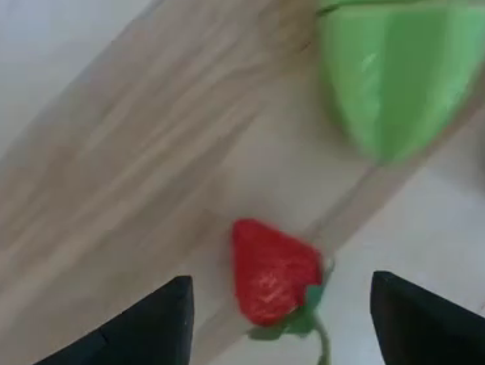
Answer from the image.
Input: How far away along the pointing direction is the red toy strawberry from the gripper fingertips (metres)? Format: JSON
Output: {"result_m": 0.017}
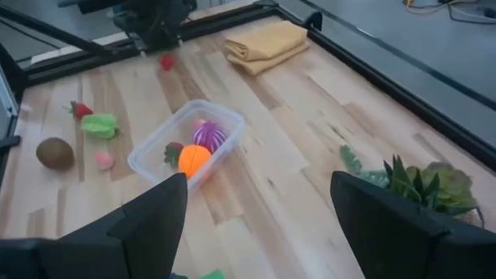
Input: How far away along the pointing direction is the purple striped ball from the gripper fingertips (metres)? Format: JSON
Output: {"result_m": 0.308}
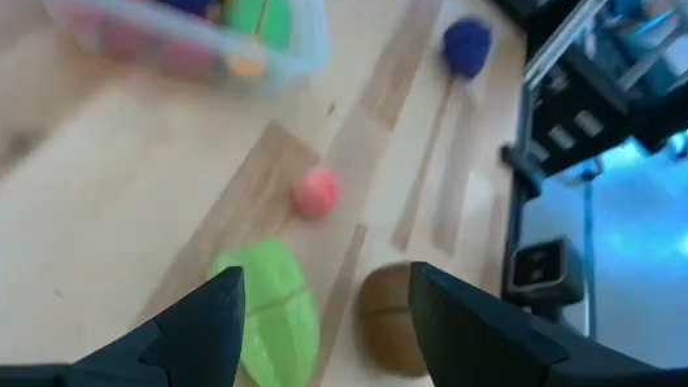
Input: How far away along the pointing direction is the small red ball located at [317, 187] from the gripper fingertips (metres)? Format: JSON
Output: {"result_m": 0.151}
